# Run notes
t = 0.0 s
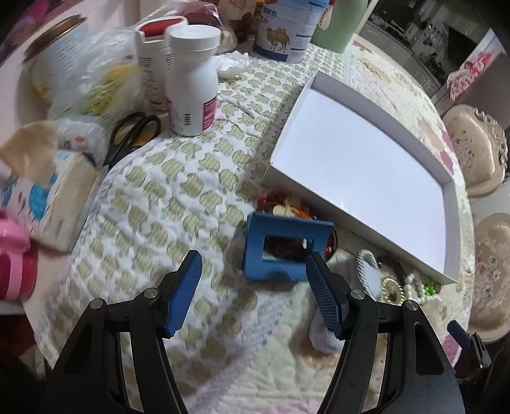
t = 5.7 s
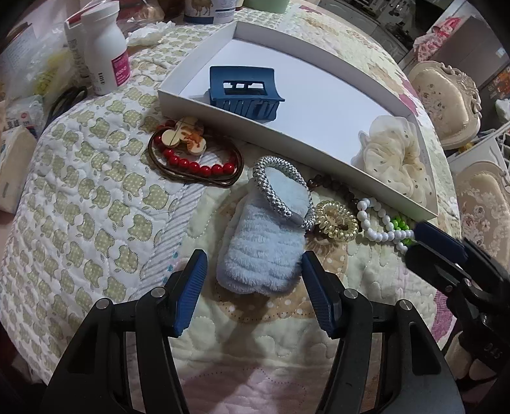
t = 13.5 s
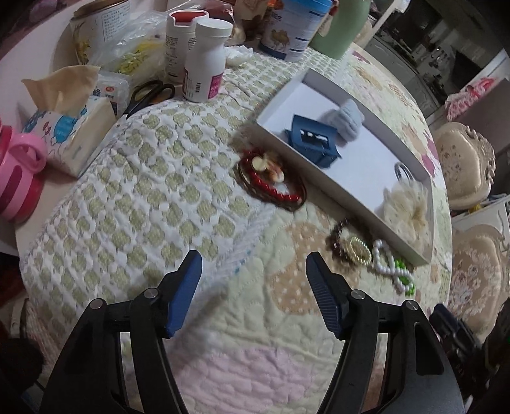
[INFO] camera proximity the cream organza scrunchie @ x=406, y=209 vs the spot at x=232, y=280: the spot at x=232, y=280
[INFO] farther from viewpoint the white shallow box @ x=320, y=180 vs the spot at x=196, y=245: the white shallow box @ x=320, y=180
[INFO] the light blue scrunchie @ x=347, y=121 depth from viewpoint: 244 mm
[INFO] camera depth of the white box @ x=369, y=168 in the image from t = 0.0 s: 225 mm
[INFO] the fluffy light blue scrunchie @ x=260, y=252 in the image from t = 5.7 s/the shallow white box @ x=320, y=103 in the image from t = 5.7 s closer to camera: the fluffy light blue scrunchie
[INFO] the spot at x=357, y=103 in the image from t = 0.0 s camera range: 255 mm
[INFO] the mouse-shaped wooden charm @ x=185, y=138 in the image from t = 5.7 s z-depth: 147 mm
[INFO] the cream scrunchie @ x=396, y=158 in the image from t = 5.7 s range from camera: 179 mm
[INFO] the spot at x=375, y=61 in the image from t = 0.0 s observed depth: 436 mm
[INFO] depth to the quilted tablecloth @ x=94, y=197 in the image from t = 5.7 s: 125 mm
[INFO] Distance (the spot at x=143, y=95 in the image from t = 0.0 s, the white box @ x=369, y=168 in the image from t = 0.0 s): 286 mm
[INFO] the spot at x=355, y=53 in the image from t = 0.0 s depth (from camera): 407 mm
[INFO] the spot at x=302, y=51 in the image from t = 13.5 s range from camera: 317 mm
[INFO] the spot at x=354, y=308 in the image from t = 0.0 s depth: 66 mm
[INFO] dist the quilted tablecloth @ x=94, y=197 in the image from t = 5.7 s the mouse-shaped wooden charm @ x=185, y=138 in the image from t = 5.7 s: 92 mm
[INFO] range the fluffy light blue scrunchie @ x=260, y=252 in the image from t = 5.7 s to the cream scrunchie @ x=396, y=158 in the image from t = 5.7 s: 190 mm
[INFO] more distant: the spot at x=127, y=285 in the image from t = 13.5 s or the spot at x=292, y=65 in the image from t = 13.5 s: the spot at x=292, y=65 in the image from t = 13.5 s
